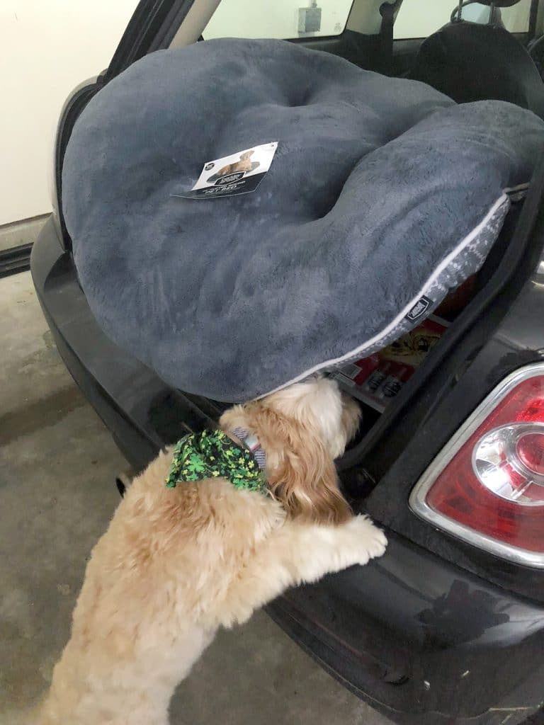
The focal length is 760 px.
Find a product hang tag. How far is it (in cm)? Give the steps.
Location: (232, 173)
Edges: (173, 195), (277, 147)
Size in pixels = sqrt((277 - 173)**2 + (195 - 147)**2) = 115 px
Physical size ~ 21.0 cm
Depth = focal length * physical size / size in pixels = 760 * 21.0 / 115 = 138.8 cm
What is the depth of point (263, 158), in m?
1.379
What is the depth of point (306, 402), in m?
1.282
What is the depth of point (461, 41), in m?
1.780
